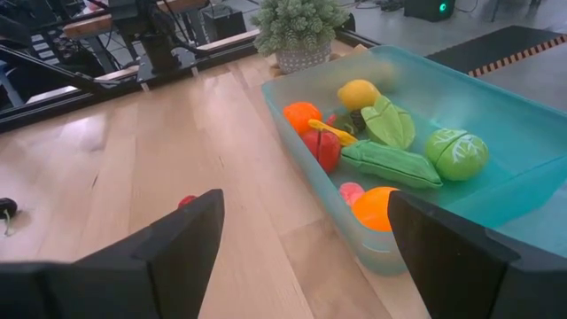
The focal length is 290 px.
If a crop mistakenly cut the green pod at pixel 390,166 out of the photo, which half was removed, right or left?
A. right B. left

A

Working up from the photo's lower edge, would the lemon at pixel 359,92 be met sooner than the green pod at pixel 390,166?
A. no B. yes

A

